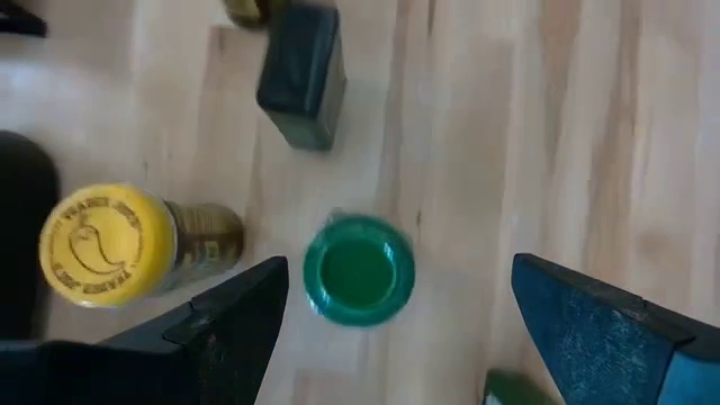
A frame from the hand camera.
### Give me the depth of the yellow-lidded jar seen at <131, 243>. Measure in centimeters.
About 14.2 centimeters.

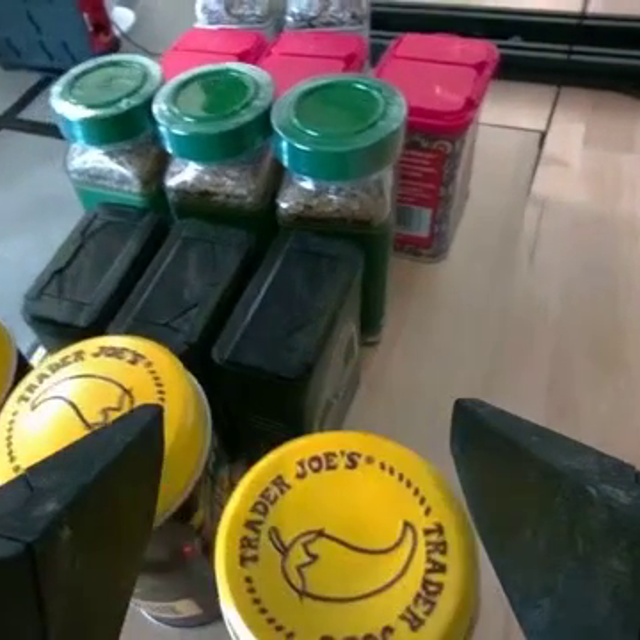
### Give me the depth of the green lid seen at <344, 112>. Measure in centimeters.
About 19.1 centimeters.

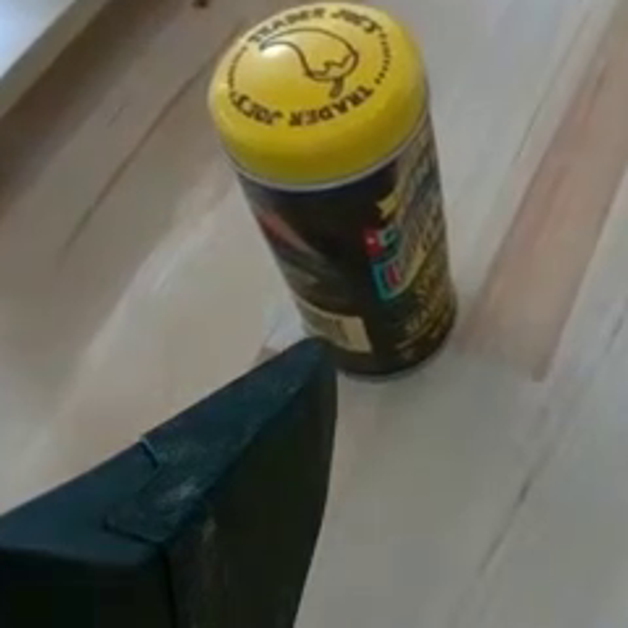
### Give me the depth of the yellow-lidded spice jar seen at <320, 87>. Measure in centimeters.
About 18.2 centimeters.

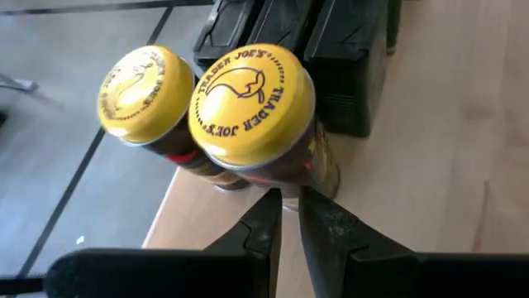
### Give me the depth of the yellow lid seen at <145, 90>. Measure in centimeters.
About 12.0 centimeters.

